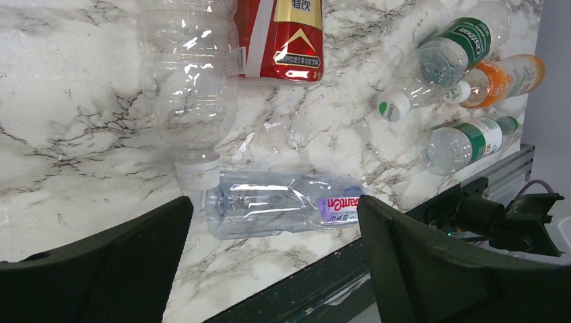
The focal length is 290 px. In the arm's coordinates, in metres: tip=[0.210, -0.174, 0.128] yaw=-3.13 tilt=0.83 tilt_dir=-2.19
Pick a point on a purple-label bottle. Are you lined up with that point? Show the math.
Purple-label bottle: at (283, 205)
Going straight down, the gripper lands at: (219, 169)
Offset right in the image ~ 0.058 m
Offset up in the image ~ -0.042 m
Image right, in the arm's axes = (cos(yaw), sin(yaw)) = (cos(-3.13), sin(-3.13)) = (-1.000, -0.012)
Image up, in the arm's axes = (-sin(yaw), cos(yaw)) = (0.012, -1.000)
Move = offset right * image right + offset up * image up = 0.058 * (-1.000, -0.012) + (-0.042) * (0.012, -1.000) = (-0.059, 0.041) m
Target = tip + move = (0.210, -0.174) + (-0.059, 0.041) = (0.151, -0.133) m
Distance to move = sqrt((-0.059)**2 + 0.041**2) = 0.072 m
Lined up (within 0.02 m)? 0.072 >= 0.02, so no
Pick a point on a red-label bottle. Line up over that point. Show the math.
Red-label bottle: at (280, 33)
Going straight down, the gripper lands at: (219, 169)
Offset right in the image ~ 0.038 m
Offset up in the image ~ 0.093 m
Image right, in the arm's axes = (cos(yaw), sin(yaw)) = (cos(-3.13), sin(-3.13)) = (-1.000, -0.012)
Image up, in the arm's axes = (-sin(yaw), cos(yaw)) = (0.012, -1.000)
Move = offset right * image right + offset up * image up = 0.038 * (-1.000, -0.012) + 0.093 * (0.012, -1.000) = (-0.037, -0.093) m
Target = tip + move = (0.210, -0.174) + (-0.037, -0.093) = (0.173, -0.267) m
Distance to move = sqrt((-0.037)**2 + (-0.093)**2) = 0.100 m
Lined up before the move (within 0.02 m)? 0.100 >= 0.02, so no
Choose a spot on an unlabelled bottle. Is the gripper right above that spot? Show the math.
Unlabelled bottle: at (188, 87)
Going straight down, the gripper lands at: (219, 169)
Offset right in the image ~ -0.006 m
Offset up in the image ~ 0.058 m
Image right, in the arm's axes = (cos(yaw), sin(yaw)) = (cos(-3.13), sin(-3.13)) = (-1.000, -0.012)
Image up, in the arm's axes = (-sin(yaw), cos(yaw)) = (0.012, -1.000)
Move = offset right * image right + offset up * image up = -0.006 * (-1.000, -0.012) + 0.058 * (0.012, -1.000) = (0.007, -0.058) m
Target = tip + move = (0.210, -0.174) + (0.007, -0.058) = (0.217, -0.232) m
Distance to move = sqrt(0.007**2 + (-0.058)**2) = 0.058 m
Lined up (within 0.02 m)? 0.058 >= 0.02, so no
